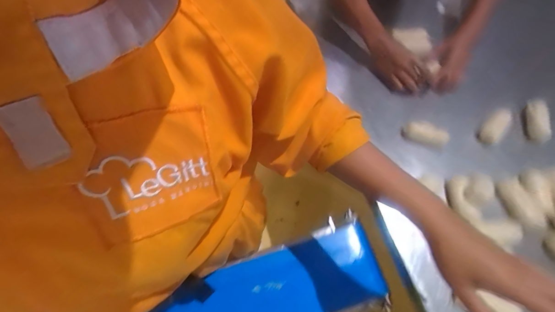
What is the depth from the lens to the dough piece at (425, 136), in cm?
61.4
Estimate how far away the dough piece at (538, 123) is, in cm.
57.0
